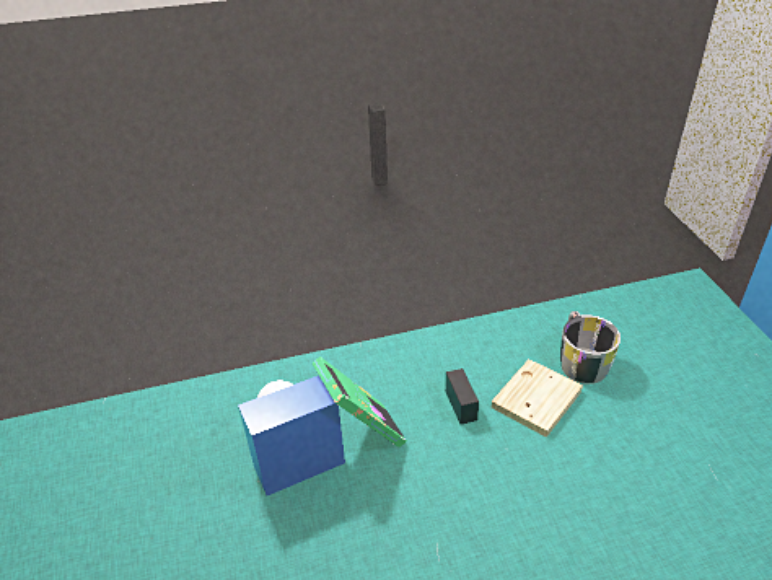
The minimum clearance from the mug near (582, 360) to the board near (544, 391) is 1.0 centimeters.
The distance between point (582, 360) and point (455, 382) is 17.4 centimeters.
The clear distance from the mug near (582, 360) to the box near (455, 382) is 14.2 centimeters.
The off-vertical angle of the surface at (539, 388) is 89 degrees.
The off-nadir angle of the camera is 50 degrees.
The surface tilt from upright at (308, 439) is 0 degrees.
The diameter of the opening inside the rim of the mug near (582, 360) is 7.1 centimeters.
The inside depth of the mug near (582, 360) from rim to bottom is 5.7 centimeters.
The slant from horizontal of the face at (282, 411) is 0 degrees.
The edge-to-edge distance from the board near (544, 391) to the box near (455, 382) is 2.5 centimeters.
